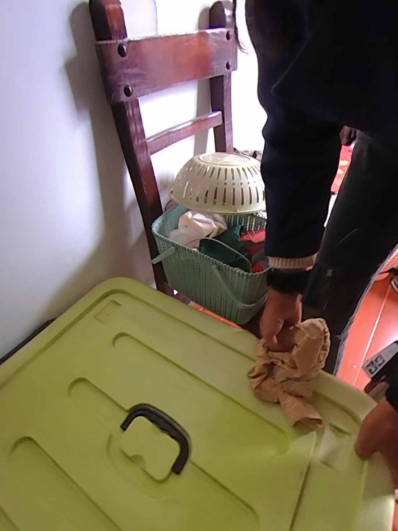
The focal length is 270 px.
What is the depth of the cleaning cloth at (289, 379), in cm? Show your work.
Edge pixels: (309, 319), (309, 428)
True size ≈ 18.5 cm
Size in pixels = 428 − 319 = 109 px
Depth = focal length × true size / size in pixels = 270 × 18.5 / 109 = 45.8 cm
